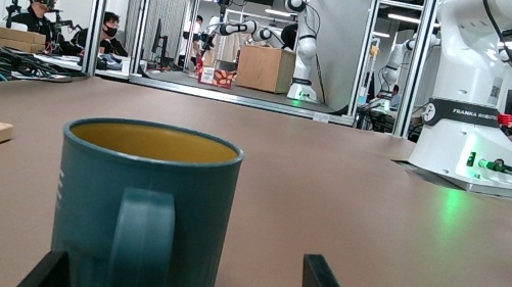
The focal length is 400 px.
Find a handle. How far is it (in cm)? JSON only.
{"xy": [140, 259], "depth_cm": 12.0}
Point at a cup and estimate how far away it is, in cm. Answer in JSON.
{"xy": [146, 191], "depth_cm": 13.6}
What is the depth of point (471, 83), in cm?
71.7
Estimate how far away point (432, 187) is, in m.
0.654
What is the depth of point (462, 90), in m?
0.724
